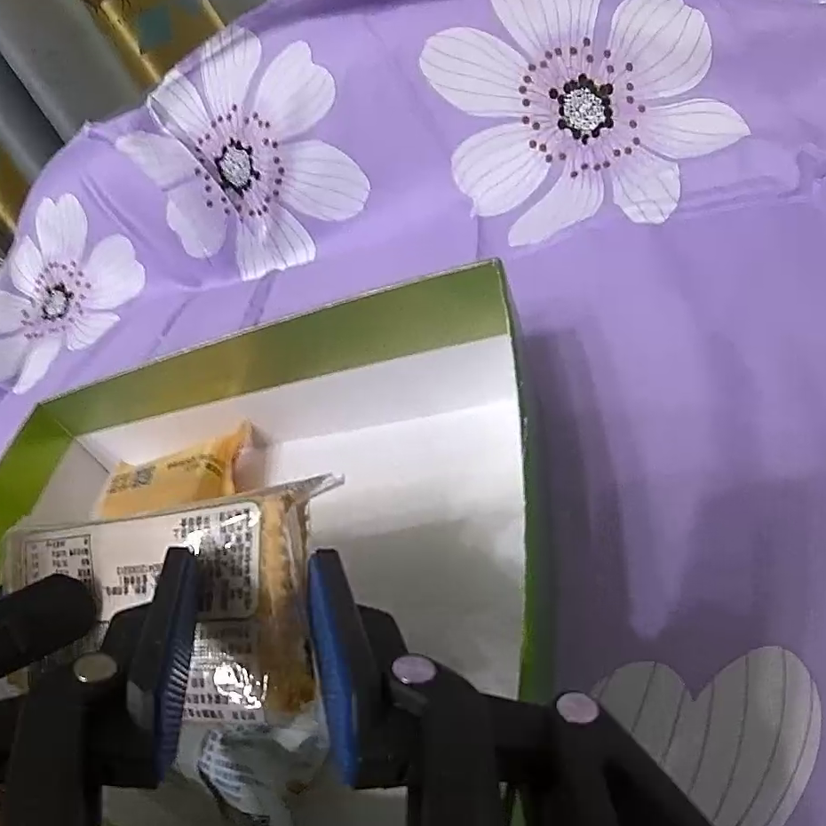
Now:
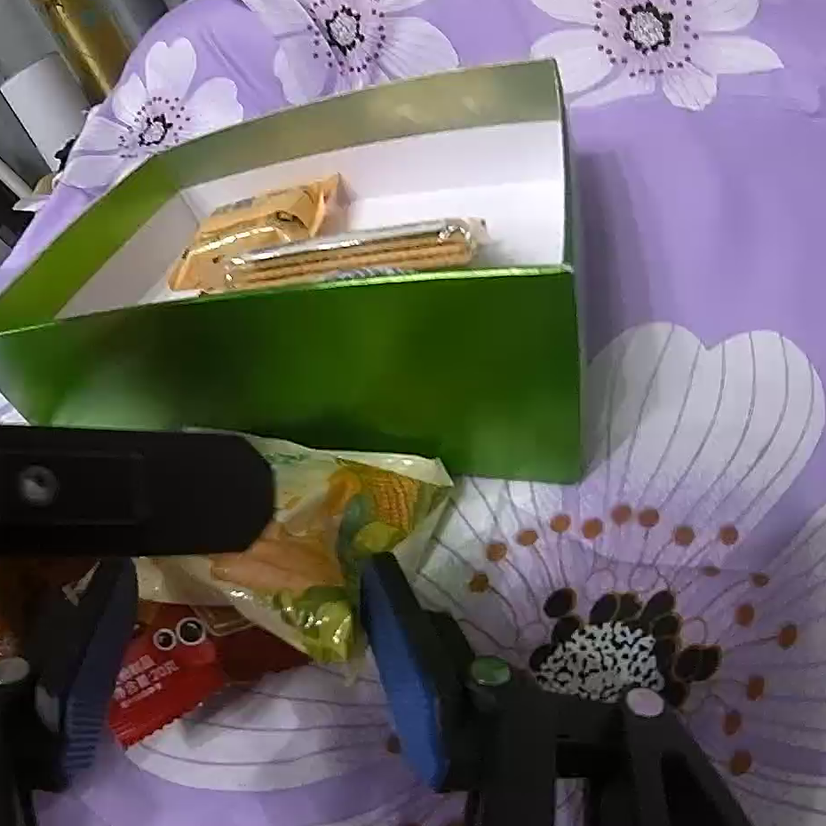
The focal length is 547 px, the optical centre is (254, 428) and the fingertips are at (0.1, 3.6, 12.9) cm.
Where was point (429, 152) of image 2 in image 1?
[352, 385]
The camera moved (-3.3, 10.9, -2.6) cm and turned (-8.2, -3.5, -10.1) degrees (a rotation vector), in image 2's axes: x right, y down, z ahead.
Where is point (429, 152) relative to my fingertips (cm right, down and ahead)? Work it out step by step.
Same point in image 1: (352, 385)
Lens distortion: too large to triangulate
Depth ≈ 26.3 cm
Right of the camera ≈ 9.7 cm
Down from the camera ≈ -15.3 cm
From the fingertips = (right, down, depth) − fingertips = (9.7, -15.3, 26.3) − (0.1, 3.6, 12.9) = (9.6, -18.9, 13.4) cm
Is that point where the fingertips would close? no
